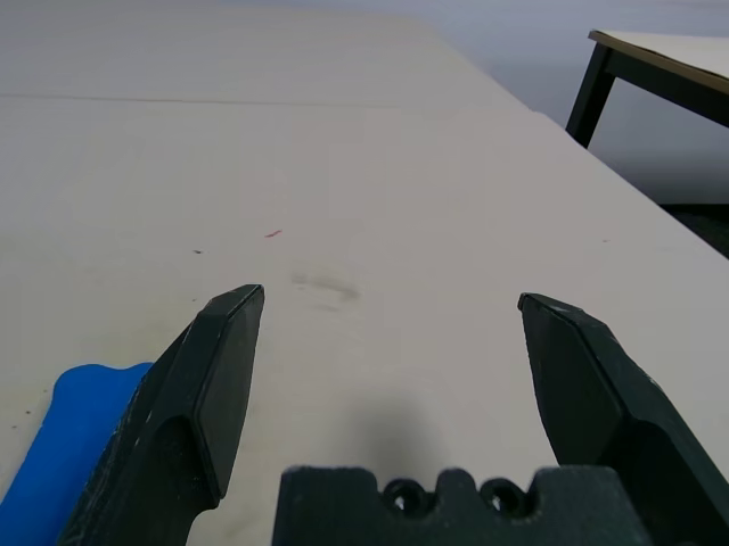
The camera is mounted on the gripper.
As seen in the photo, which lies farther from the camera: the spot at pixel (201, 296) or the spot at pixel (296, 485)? spot at pixel (201, 296)
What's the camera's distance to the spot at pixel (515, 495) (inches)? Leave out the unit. 2.5
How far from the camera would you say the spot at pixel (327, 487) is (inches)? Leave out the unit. 2.4
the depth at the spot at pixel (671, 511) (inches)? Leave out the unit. 2.8
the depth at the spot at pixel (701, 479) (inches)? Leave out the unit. 2.6
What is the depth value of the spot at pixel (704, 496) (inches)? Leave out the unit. 2.6
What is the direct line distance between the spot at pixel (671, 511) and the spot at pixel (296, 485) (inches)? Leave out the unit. 2.4
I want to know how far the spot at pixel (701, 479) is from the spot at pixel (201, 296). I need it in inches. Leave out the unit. 6.9
